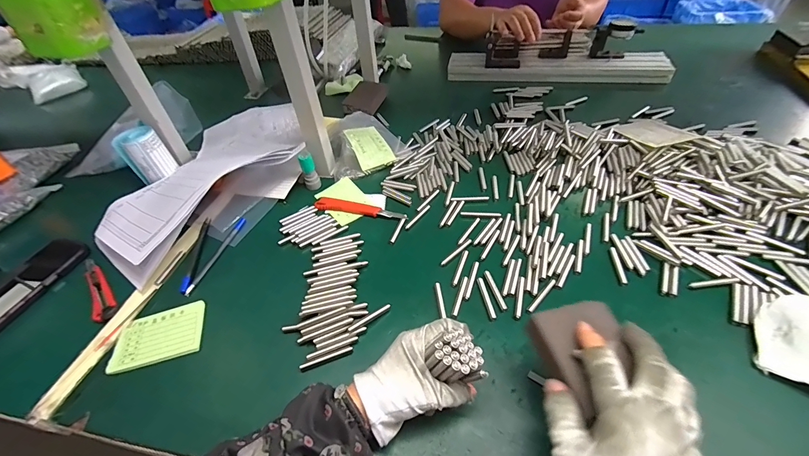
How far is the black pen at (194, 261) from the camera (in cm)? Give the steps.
Opposite edges: (209, 220), (182, 295)
True size across the view: about 11.5 cm
Apparent size = sqrt((209 - 182)^2 + (295 - 220)^2) = 80 px
Focal length: about 360 px
Distance from the camera = focal length * true size / apparent size = 360 * 11.5 / 80 = 51.8 cm
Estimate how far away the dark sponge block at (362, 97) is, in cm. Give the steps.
Opposite edges: (345, 97), (386, 97)
True size across the view: about 9.1 cm
Apparent size = 386 - 345 = 41 px
Distance from the camera = focal length * true size / apparent size = 360 * 9.1 / 41 = 79.9 cm
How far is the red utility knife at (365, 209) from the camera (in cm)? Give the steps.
Opposite edges: (313, 204), (406, 216)
True size across the view: about 14.6 cm
Apparent size = sqrt((406 - 313)^2 + (216 - 204)^2) = 94 px
Distance from the camera = focal length * true size / apparent size = 360 * 14.6 / 94 = 55.9 cm
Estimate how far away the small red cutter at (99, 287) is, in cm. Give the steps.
Opposite edges: (90, 258), (100, 323)
True size across the view: about 8.7 cm
Apparent size = sqrt((100 - 90)^2 + (323 - 258)^2) = 66 px
Distance from the camera = focal length * true size / apparent size = 360 * 8.7 / 66 = 47.5 cm
